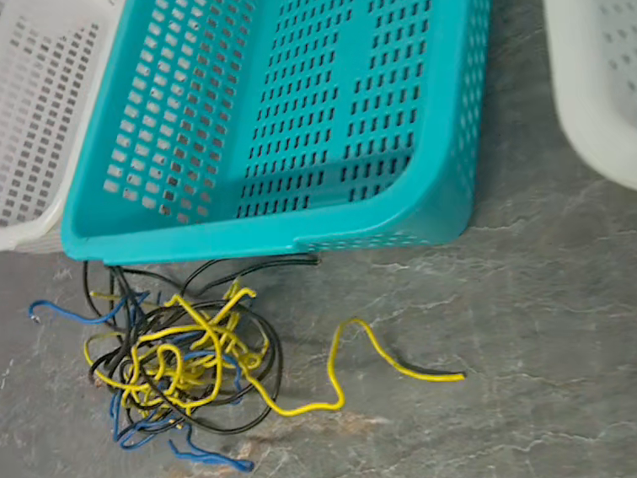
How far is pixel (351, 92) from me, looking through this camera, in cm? 38.4 cm.
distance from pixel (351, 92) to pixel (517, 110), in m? 0.115 m.
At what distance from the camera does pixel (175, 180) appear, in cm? 40.2 cm.
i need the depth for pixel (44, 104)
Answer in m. 0.604 m.
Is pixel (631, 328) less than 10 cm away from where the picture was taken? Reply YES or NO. NO.
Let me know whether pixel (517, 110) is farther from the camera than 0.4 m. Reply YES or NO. NO.
